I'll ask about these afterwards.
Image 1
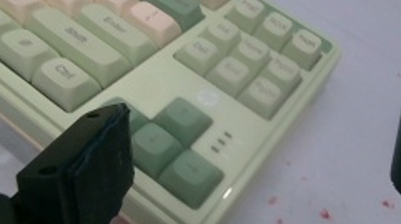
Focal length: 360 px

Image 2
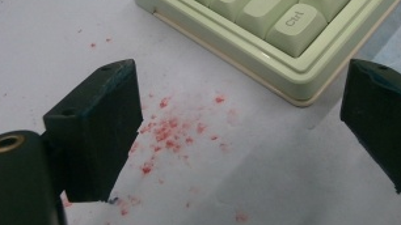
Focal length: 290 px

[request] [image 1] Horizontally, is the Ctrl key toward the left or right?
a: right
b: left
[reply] b: left
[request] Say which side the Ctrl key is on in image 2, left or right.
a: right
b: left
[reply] a: right
